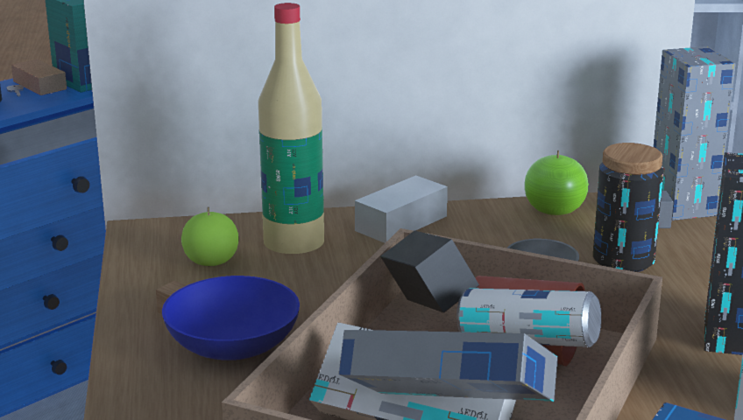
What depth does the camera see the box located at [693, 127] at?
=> 1.61 meters
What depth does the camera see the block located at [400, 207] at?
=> 1.60 meters
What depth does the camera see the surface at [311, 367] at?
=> 1.28 meters
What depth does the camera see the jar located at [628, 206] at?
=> 1.48 meters
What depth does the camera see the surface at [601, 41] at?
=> 1.75 meters
